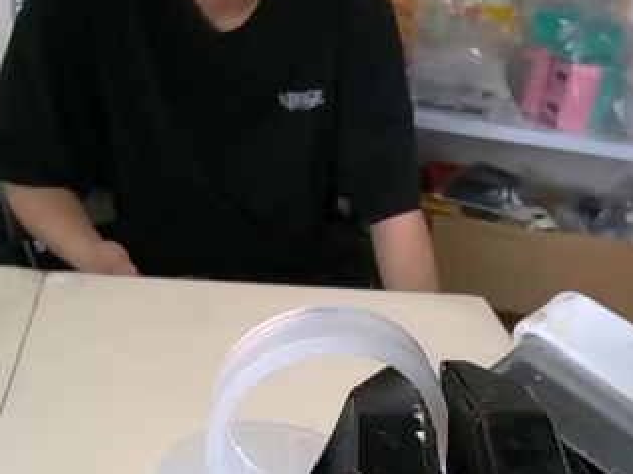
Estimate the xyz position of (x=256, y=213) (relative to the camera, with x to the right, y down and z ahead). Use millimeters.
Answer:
(-76, -27, 1021)

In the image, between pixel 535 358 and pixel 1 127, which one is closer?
pixel 535 358

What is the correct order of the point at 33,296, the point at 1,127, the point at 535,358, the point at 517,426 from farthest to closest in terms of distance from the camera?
the point at 1,127 > the point at 33,296 > the point at 535,358 > the point at 517,426

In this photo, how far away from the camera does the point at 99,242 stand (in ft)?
3.093

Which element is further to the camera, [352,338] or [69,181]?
[69,181]

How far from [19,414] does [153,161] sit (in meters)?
0.521

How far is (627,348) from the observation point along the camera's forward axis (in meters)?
0.140

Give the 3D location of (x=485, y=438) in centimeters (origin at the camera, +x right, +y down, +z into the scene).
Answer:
(1.6, 1.9, 7.3)

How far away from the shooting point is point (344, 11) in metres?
0.945

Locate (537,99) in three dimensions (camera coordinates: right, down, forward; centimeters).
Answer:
(45.8, -28.3, 167.5)

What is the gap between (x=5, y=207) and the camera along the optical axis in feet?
3.409

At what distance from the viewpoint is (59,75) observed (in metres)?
0.938

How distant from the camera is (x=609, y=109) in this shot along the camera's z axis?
165.5 centimetres

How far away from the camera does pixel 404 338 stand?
0.323 ft

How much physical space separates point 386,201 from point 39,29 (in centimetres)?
43.7

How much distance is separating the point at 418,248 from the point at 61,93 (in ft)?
1.485

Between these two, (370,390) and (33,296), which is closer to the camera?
(370,390)

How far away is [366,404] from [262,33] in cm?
88.5

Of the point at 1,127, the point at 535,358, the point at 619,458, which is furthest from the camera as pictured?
the point at 1,127

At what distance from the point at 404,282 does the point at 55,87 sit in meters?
0.462

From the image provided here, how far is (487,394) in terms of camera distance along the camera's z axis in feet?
0.266

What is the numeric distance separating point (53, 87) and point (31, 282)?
0.359 meters

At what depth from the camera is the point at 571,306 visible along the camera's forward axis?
15.1 cm
